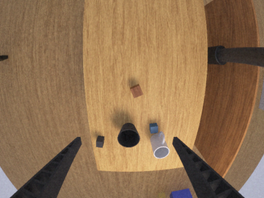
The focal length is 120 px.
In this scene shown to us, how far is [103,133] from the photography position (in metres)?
0.535

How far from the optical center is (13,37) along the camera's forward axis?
1124 millimetres

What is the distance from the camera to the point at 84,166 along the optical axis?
176.9cm

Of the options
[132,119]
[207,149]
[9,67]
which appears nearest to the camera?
[132,119]

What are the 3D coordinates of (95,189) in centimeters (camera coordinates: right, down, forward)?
(-73.6, 186.7, 197.5)

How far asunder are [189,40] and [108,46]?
0.328 metres

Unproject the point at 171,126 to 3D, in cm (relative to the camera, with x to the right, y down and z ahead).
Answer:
(18.1, 12.5, 53.6)

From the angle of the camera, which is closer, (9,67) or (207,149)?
(207,149)

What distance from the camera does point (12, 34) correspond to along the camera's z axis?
43.60 inches

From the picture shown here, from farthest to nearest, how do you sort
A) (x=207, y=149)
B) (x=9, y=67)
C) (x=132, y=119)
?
(x=9, y=67)
(x=207, y=149)
(x=132, y=119)

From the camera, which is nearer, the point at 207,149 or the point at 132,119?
the point at 132,119

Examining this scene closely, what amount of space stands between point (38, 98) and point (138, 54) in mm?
1692

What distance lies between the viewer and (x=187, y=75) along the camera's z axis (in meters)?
0.473

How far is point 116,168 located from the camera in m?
0.602

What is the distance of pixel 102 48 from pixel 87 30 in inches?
3.99

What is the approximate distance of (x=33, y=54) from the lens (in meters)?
1.245

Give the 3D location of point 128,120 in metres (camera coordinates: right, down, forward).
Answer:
(-0.013, 0.091, 0.520)

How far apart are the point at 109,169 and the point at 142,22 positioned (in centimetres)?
73.2

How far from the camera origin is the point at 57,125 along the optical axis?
1.542m

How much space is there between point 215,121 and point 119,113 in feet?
1.826

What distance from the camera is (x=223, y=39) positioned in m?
0.485

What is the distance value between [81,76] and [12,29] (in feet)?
5.248
